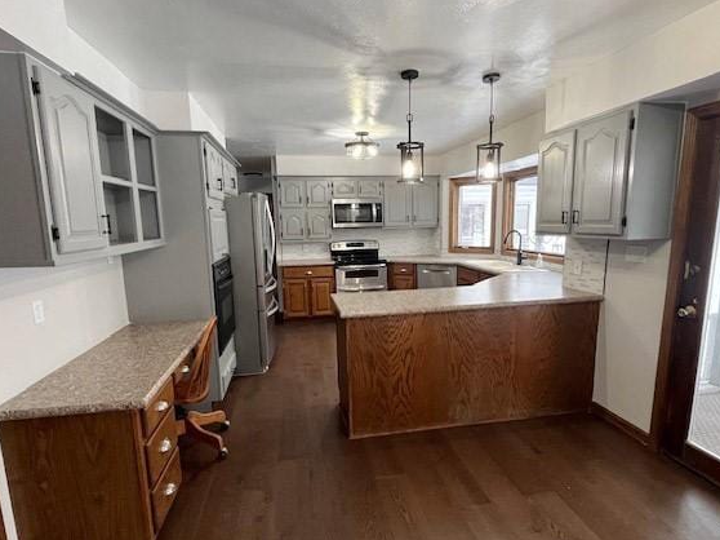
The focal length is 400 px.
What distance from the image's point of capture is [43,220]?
154 cm

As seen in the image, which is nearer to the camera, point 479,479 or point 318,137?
point 479,479

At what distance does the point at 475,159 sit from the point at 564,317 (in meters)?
2.55

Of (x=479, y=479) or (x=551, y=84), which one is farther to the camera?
(x=551, y=84)

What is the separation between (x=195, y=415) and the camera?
2618 mm

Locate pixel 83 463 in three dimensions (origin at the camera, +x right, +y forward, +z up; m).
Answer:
(-1.13, 1.61, -0.79)

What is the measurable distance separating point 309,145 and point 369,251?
174 centimetres

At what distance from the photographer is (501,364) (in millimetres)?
2804

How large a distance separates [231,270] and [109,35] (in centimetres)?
195

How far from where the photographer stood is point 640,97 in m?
2.24

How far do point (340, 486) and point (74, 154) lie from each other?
2.06 m

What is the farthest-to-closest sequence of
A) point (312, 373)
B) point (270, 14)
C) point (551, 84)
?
point (312, 373), point (551, 84), point (270, 14)

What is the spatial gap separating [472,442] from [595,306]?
4.33 feet

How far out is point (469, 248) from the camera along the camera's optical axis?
5702 mm

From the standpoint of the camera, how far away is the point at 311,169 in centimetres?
577

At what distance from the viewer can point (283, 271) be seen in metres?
5.56

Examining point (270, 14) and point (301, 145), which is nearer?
point (270, 14)

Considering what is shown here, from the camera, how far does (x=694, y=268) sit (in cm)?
221

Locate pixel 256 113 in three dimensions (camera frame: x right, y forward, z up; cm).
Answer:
(-92, 360, 139)

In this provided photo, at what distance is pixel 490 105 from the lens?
11.2 feet

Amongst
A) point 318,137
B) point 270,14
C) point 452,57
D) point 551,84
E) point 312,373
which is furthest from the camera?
point 318,137

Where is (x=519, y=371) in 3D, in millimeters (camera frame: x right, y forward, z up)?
(1153, 2839, -735)

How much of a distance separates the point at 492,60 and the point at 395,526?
2.68m
